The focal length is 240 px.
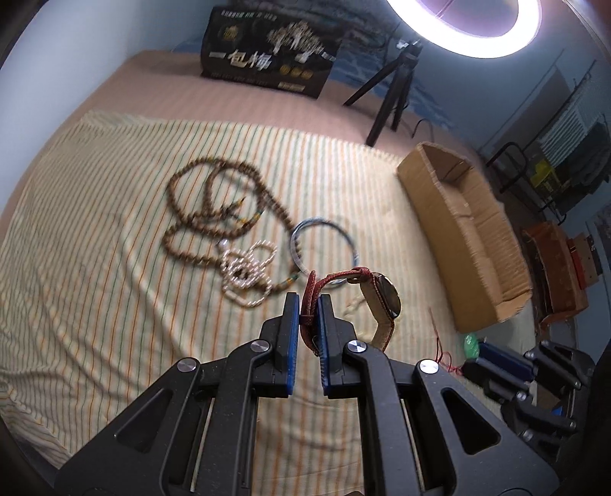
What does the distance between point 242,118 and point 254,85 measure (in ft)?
0.405

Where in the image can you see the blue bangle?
(325,244)

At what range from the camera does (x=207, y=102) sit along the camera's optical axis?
0.977 ft

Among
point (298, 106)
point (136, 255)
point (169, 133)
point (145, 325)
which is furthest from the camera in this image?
point (298, 106)

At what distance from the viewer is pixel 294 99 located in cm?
37.1

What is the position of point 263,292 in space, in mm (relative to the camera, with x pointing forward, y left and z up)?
(195, 36, -43)

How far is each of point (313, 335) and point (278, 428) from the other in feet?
0.348

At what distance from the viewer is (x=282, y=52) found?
12.13 inches

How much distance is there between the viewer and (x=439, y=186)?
24.6 cm

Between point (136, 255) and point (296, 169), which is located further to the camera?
point (296, 169)

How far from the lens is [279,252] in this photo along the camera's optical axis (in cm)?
21.7

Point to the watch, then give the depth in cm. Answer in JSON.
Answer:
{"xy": [376, 301], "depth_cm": 13.0}

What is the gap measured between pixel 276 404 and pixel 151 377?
0.103 meters

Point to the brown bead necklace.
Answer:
[214,213]

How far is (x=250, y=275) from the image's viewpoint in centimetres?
19.4

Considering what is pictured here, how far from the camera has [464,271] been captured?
22.1 cm

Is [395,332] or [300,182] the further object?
[300,182]

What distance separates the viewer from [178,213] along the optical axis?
0.198 m

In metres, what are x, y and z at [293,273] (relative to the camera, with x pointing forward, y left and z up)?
(0.209, 0.011, -0.029)

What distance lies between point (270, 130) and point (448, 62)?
1768 millimetres

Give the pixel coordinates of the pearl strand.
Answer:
(248,273)
